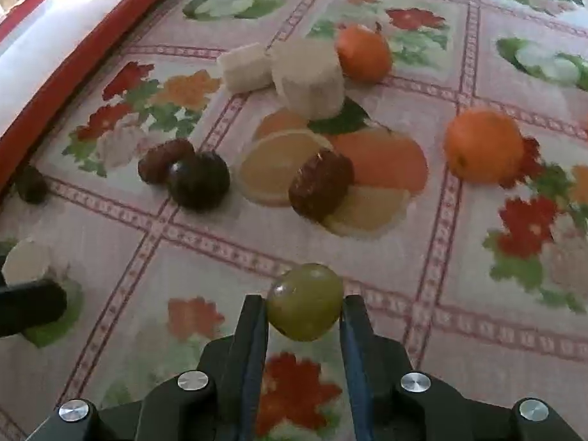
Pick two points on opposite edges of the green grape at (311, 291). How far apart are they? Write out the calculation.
Real size ≈ 2.6 cm
Edges: (282, 335), (327, 267)
Size in pixels = √((327 − 282)² + (335 − 267)²) = 82 px
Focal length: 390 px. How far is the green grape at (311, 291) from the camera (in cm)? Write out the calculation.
Depth = focal length × real size ÷ size in pixels = 390 × 2.6 ÷ 82 = 12.4 cm
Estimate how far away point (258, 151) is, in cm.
19.4
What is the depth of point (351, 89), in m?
0.211
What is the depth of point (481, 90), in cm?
20.2
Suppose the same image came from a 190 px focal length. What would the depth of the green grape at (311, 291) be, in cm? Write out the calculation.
Depth = focal length × real size ÷ size in pixels = 190 × 2.6 ÷ 82 = 6.0 cm
